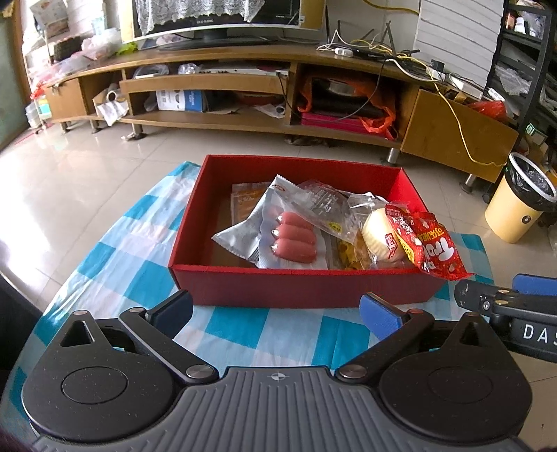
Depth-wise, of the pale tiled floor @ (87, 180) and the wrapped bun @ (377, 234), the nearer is the wrapped bun.
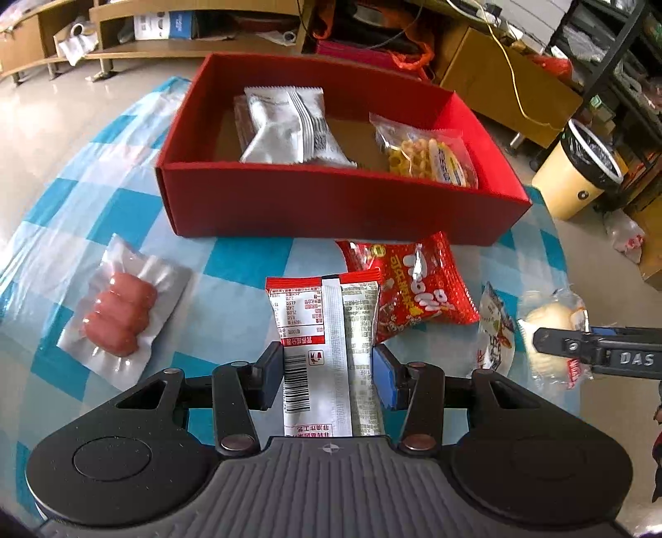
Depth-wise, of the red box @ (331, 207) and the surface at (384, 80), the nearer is the red box @ (331, 207).
